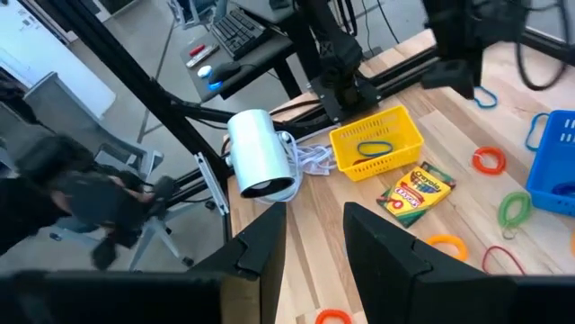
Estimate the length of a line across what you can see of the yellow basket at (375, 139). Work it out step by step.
Real size ≈ 12.0 cm
Edge pixels: (366, 116), (387, 171)
Size in the image = √((387 − 366)² + (171 − 116)²) = 59 px
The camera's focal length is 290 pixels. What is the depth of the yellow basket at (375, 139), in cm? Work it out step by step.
Depth = focal length × real size ÷ size in the image = 290 × 12.0 ÷ 59 = 59.0 cm
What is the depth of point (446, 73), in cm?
39.6
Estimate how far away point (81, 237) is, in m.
1.445
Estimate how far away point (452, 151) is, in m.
0.522
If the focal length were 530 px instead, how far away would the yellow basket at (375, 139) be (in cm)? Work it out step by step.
Depth = focal length × real size ÷ size in the image = 530 × 12.0 ÷ 59 = 107.8 cm
